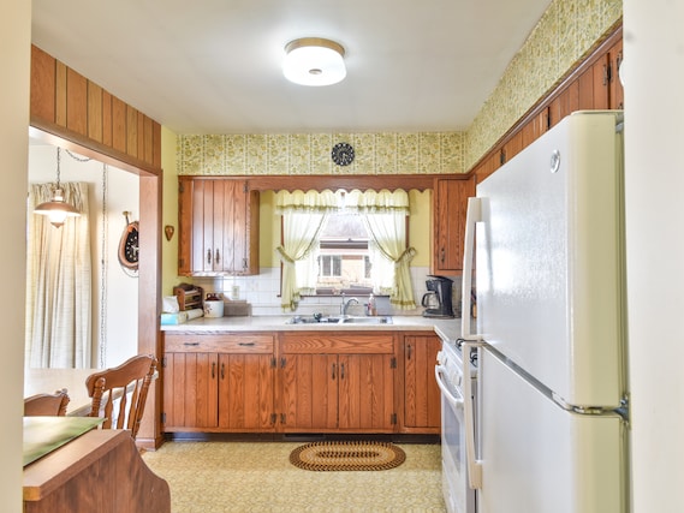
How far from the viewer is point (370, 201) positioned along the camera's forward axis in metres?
3.83

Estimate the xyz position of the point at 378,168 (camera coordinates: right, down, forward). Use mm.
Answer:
(314, -756, 3588)

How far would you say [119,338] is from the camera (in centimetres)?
394

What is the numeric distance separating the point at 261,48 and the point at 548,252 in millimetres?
1894

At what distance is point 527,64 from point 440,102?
866 mm

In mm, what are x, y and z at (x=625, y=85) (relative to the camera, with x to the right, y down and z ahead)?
(417, -251, 598)

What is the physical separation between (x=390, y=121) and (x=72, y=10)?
6.89 feet

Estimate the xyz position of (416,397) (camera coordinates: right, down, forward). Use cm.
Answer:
(59, 110, 324)

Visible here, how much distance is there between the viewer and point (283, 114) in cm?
314

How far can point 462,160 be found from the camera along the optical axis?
11.6 ft

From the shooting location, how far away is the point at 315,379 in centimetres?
330

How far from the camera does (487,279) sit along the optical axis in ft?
4.32

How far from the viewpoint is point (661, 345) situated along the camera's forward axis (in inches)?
20.5

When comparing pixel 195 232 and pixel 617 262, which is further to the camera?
pixel 195 232

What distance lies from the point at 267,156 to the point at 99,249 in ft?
6.04

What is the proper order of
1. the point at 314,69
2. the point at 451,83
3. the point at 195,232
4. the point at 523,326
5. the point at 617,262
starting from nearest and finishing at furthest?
the point at 617,262
the point at 523,326
the point at 314,69
the point at 451,83
the point at 195,232

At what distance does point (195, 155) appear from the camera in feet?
12.2

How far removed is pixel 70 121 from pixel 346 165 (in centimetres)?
197

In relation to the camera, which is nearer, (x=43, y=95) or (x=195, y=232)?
(x=43, y=95)

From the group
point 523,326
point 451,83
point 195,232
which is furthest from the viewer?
point 195,232

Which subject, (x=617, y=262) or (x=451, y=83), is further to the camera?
(x=451, y=83)

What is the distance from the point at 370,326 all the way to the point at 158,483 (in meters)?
2.26

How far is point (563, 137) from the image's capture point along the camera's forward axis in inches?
31.5
